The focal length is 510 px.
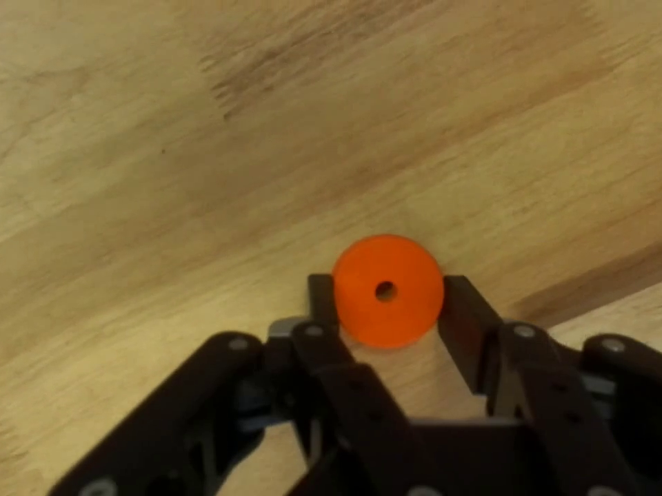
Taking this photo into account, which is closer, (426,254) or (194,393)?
(194,393)

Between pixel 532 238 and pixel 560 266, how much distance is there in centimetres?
1.4

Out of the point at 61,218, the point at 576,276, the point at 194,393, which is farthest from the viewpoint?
the point at 576,276

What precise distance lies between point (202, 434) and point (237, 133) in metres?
0.11

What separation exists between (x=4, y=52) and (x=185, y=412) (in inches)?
5.51

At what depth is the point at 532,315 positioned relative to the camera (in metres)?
0.18

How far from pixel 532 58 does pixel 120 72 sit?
14.2 centimetres

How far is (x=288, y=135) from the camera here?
6.77 inches

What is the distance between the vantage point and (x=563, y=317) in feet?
0.58

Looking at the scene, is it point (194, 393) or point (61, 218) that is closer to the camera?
point (194, 393)

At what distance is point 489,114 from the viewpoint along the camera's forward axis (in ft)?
0.60

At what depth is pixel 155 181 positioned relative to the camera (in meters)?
0.17

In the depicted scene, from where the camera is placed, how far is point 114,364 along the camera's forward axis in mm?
165

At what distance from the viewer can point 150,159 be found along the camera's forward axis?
166 millimetres

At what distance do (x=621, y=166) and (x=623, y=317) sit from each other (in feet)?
0.18

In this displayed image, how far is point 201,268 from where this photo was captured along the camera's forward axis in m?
0.17

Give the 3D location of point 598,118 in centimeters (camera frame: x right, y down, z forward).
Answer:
(9.4, -4.6, 18.7)

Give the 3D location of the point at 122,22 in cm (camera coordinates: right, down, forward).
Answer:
(-6.9, -7.5, 16.4)

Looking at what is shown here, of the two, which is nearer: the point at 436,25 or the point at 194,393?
the point at 194,393

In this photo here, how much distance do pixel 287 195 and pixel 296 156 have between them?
0.01m

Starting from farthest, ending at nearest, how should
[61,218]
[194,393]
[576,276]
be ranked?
1. [576,276]
2. [61,218]
3. [194,393]

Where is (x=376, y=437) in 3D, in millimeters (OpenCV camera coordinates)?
(7, 31, 83)

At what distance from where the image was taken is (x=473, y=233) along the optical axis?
181mm
